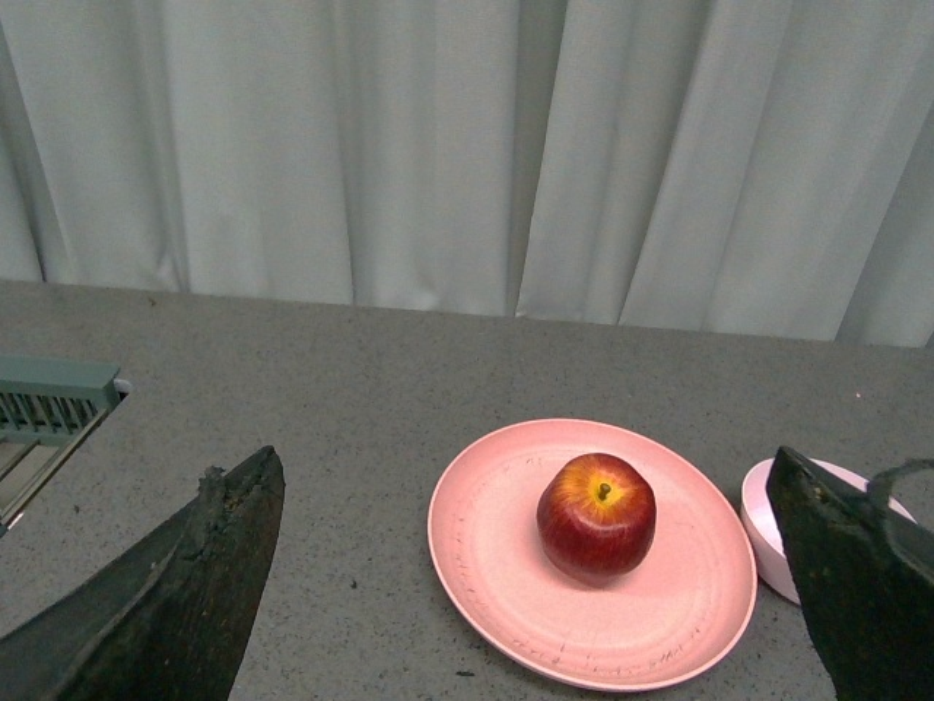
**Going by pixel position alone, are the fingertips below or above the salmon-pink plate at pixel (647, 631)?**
above

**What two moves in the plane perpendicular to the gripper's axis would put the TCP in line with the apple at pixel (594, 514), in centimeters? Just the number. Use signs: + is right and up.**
[7.2, -20.4]

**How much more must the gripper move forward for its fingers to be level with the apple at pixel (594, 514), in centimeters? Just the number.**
19.2

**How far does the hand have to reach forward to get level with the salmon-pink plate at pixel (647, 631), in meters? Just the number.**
0.158

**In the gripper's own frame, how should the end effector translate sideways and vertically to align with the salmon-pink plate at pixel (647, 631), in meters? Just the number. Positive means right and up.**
[0.108, -0.273]

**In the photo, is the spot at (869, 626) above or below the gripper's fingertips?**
below

